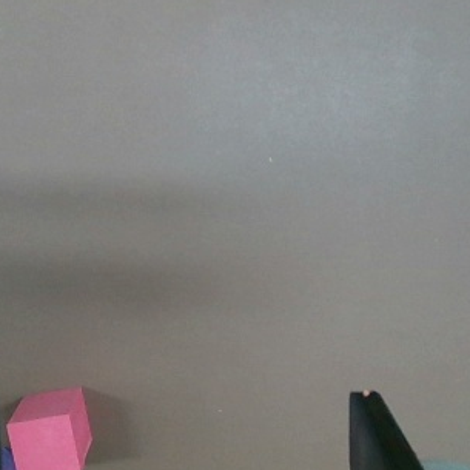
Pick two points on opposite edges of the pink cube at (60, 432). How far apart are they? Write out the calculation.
Physical span ≈ 7.4 cm
Edge pixels: (11, 442), (89, 427)
Apparent span = sqrt((89 - 11)^2 + (442 - 427)^2) = 79 px
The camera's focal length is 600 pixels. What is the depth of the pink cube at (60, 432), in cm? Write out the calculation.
Depth = focal length * physical span / apparent span = 600 * 7.4 / 79 = 56.2 cm
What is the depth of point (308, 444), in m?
0.603
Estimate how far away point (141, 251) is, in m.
0.586
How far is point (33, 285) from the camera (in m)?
0.590
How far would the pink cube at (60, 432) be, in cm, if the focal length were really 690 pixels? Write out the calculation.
Depth = focal length * physical span / apparent span = 690 * 7.4 / 79 = 64.6 cm
